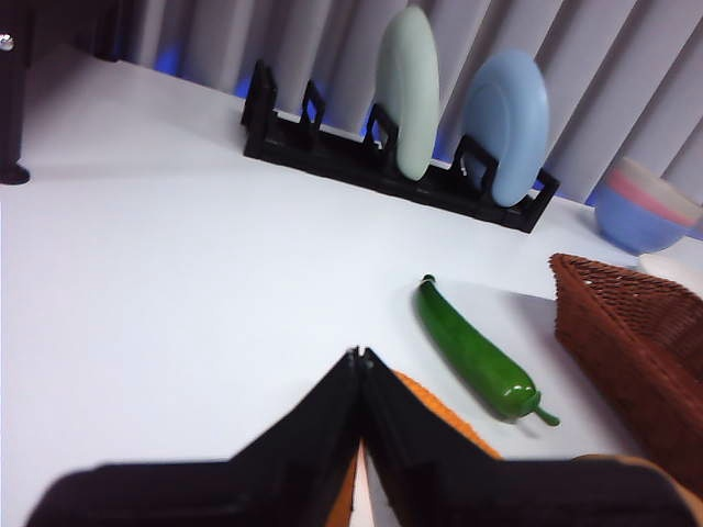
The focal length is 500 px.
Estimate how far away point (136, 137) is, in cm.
47.9
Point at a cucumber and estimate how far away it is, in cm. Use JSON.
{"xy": [475, 351], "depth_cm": 34.4}
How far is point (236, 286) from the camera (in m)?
0.345
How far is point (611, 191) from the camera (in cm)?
79.1
